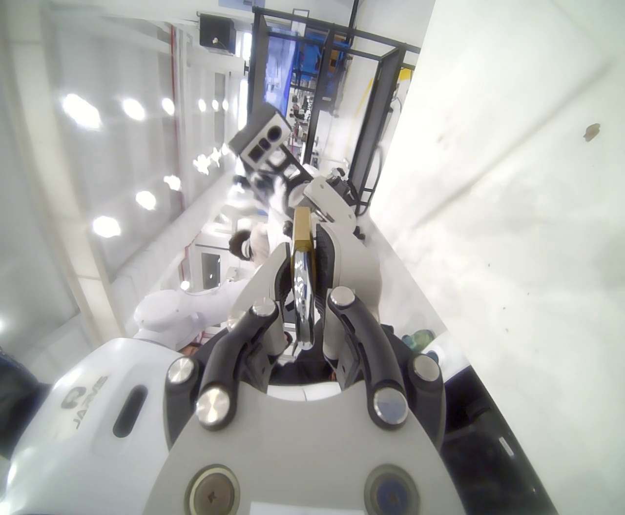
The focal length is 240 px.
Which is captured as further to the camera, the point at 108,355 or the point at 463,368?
the point at 463,368

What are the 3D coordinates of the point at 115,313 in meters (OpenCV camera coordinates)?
(-3.309, 1.089, 4.011)

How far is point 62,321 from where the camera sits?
3.491 m

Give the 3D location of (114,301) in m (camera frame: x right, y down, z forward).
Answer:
(-3.313, 0.867, 3.977)

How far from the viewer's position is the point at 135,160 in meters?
4.016

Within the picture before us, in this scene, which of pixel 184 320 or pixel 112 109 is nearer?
pixel 184 320

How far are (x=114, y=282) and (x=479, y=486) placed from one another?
17.385 feet

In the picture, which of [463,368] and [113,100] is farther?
[113,100]

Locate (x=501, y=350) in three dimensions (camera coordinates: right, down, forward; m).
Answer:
(0.195, 0.098, 0.221)

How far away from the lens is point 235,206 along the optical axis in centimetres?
583.4

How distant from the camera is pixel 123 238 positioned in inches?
164.41

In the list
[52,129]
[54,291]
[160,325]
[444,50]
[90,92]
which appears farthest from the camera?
[54,291]

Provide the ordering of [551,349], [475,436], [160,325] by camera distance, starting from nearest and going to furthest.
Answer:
[551,349] < [160,325] < [475,436]

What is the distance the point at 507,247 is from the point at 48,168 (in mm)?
4292

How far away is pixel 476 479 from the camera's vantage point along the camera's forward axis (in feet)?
1.682

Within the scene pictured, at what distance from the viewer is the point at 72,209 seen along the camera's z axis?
2.978 meters

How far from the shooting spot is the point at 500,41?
25.4 cm

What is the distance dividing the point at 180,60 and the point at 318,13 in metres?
2.626

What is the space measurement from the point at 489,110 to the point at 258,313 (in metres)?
0.362

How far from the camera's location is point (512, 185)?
0.232 meters

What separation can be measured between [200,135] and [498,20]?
6.103m

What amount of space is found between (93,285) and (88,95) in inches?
111.74

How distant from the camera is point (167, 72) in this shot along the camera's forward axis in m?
4.118
